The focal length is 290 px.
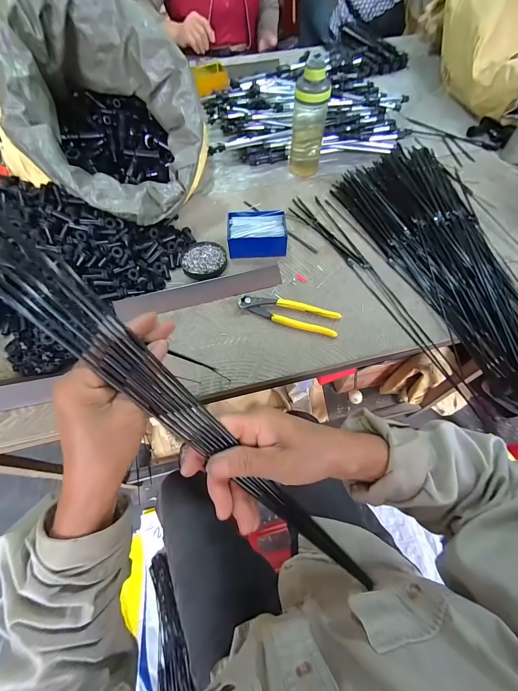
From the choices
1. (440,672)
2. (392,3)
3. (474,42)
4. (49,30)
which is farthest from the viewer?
(392,3)

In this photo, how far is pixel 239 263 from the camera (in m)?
0.550

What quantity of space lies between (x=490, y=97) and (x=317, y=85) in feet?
1.920

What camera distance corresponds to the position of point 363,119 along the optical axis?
0.728m

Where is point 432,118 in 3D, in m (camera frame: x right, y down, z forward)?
(0.524, -0.685, 0.871)

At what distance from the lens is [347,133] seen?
0.678 m

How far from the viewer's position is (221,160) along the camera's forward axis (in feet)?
2.438

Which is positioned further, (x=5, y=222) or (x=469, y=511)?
(x=5, y=222)

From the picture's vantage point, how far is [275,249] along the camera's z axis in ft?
1.789

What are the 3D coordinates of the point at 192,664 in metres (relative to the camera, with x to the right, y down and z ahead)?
(-0.101, 0.483, 0.436)

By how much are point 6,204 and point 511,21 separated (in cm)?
152.6

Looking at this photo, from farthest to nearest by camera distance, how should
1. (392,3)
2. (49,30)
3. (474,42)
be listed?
(392,3)
(474,42)
(49,30)

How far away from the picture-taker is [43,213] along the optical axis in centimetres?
49.1

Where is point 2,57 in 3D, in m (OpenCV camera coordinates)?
(-0.393, -0.441, 0.441)

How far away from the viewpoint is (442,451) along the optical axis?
26.3 cm

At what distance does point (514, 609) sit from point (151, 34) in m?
0.813

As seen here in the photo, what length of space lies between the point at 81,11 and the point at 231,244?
414mm

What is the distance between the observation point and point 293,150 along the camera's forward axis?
0.672 m

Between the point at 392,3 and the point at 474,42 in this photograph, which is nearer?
the point at 474,42

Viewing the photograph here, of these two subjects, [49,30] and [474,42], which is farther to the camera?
[474,42]

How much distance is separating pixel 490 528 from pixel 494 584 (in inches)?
1.67

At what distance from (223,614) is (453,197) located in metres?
0.863

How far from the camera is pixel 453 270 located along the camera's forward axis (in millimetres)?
488
